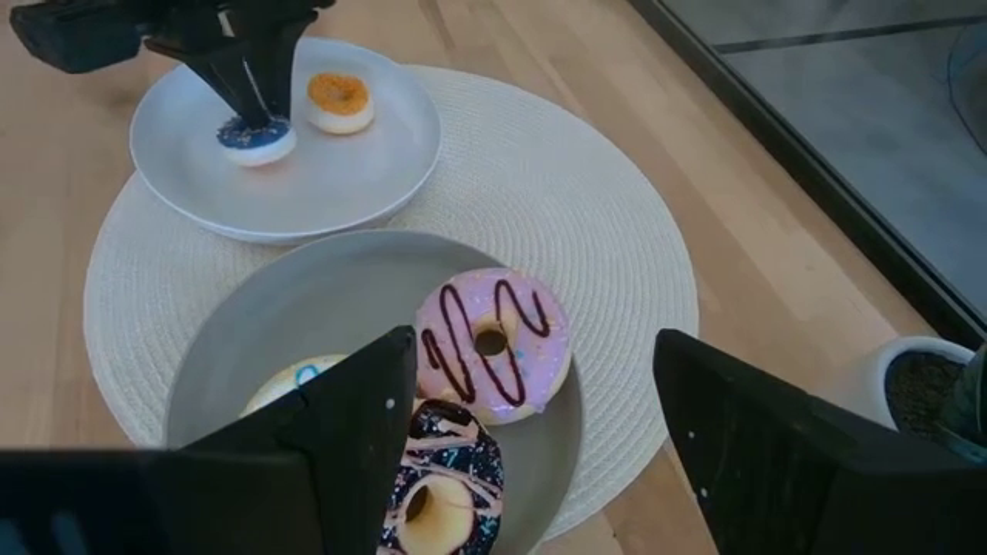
Would turning the camera to the left make the orange crumbed donut drift toward the edge of the frame?
No

To back away from the orange crumbed donut, should the gripper move toward the left or right side of the image?
Right

